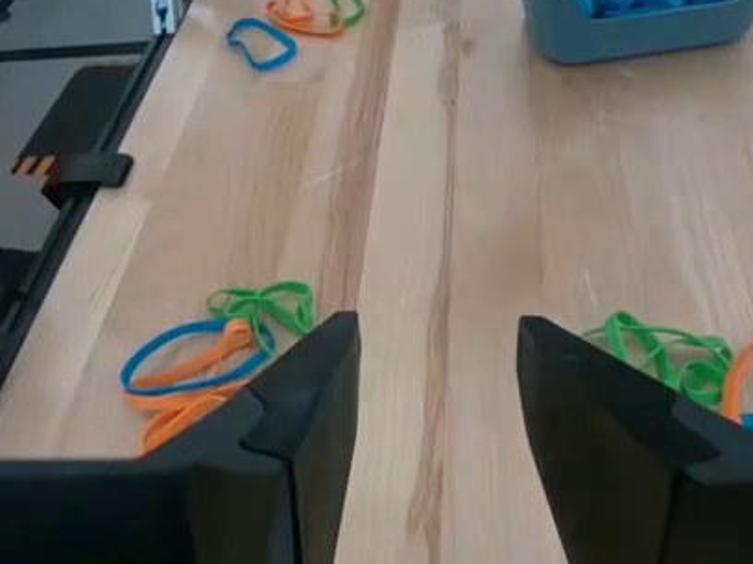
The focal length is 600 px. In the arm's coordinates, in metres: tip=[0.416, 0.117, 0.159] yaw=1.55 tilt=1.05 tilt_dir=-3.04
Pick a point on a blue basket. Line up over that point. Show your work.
Blue basket: at (578, 39)
Going straight down, the gripper lands at: (495, 539)
Gap right in the picture ≈ 0.081 m
Gap up in the picture ≈ 0.269 m
Picture right, in the arm's axes = (cos(yaw), sin(yaw)) = (cos(1.55), sin(1.55)) = (0.021, 1.000)
Picture up, in the arm's axes = (-sin(yaw), cos(yaw)) = (-1.000, 0.021)
Move = gap right * picture right + gap up * picture up = 0.081 * (0.021, 1.000) + 0.269 * (-1.000, 0.021) = (-0.267, 0.087) m
New position = tip + move = (0.416, 0.117) + (-0.267, 0.087) = (0.149, 0.204) m
Length of the move = sqrt((-0.267)^2 + 0.087^2) = 0.281 m
Already lined up (within 0.02 m)? 0.281 >= 0.02, so no
